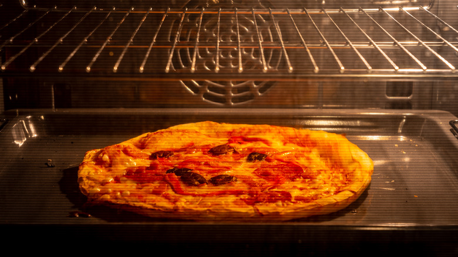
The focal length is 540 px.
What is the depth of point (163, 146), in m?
0.571
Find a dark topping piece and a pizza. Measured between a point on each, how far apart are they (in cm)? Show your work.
Dark topping piece: at (222, 179), depth ≈ 49.9 cm
Pizza: at (226, 173), depth ≈ 51.8 cm
Difference across the image ≈ 0.5 cm
Depth difference = 51.8 - 49.9 = 1.9 cm
Straight-line distance = sqrt(difference across the image^2 + depth difference^2) = sqrt(0.5^2 + 1.9^2) = 2.0 cm
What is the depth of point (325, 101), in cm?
63.3
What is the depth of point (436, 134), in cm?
59.0
